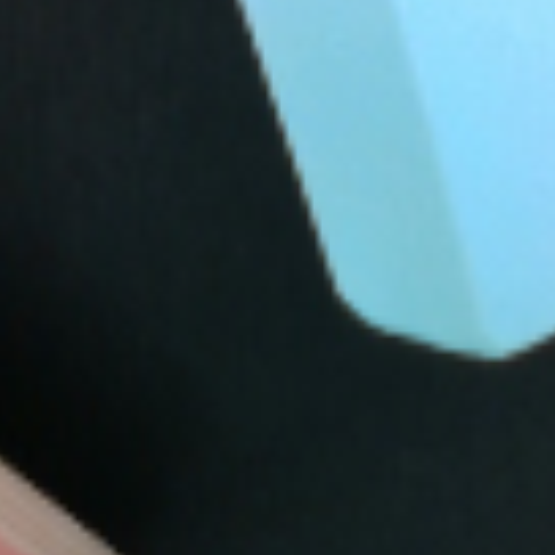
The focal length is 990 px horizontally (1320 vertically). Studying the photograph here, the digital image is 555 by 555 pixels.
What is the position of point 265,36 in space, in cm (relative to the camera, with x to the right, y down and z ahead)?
(-0.1, -1.8, 10.3)

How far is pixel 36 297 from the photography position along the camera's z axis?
16.1cm

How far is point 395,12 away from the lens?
9.4cm

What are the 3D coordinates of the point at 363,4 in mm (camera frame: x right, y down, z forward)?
(8, -19, 95)

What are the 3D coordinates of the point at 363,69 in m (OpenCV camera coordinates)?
(0.008, -0.015, 0.098)

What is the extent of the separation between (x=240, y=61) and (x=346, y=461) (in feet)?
0.18

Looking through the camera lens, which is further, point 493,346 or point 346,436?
point 346,436

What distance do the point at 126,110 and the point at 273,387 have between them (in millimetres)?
42

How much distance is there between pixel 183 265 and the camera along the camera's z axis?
0.16m

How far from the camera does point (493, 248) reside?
4.02 inches

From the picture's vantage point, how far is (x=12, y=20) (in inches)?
5.69

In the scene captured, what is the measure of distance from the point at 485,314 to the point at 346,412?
0.06 m

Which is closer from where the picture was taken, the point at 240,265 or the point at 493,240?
the point at 493,240

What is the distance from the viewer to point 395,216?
0.345 ft

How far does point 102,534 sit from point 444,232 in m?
0.10

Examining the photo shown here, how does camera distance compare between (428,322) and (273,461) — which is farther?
(273,461)

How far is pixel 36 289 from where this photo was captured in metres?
0.16

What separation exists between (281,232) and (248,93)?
1.7 centimetres

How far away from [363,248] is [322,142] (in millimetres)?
10

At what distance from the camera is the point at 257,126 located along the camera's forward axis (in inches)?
5.82

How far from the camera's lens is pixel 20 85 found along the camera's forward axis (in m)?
0.15
